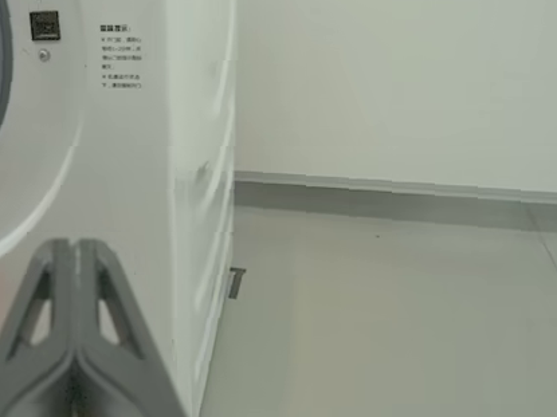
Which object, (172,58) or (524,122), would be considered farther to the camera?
(524,122)

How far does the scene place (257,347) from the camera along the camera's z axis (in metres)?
0.841

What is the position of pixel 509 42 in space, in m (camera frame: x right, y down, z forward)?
(0.275, -0.212, 0.979)

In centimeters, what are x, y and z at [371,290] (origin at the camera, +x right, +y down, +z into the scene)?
(11.0, 10.5, 97.1)

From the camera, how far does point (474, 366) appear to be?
857mm

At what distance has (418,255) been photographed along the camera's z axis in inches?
41.81

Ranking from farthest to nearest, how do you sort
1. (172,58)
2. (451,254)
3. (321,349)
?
(451,254), (321,349), (172,58)

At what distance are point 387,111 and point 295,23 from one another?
0.183 meters

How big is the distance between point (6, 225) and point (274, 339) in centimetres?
43.4

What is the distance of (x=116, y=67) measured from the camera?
42.0 centimetres

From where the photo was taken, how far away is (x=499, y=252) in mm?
1080

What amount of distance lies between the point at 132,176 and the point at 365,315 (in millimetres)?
525

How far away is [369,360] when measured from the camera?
845 millimetres

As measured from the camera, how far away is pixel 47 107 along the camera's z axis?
1.478 ft

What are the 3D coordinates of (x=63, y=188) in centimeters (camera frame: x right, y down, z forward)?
(-15.1, -1.5, 46.6)

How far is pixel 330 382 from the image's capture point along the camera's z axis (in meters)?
0.802

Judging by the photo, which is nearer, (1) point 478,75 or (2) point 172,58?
(2) point 172,58

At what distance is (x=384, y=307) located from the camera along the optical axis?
3.085ft

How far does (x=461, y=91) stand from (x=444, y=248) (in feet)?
0.728

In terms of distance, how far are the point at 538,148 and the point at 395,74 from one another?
0.215 metres

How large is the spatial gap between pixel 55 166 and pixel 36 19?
0.358ft

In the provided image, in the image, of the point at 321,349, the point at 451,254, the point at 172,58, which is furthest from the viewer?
the point at 451,254
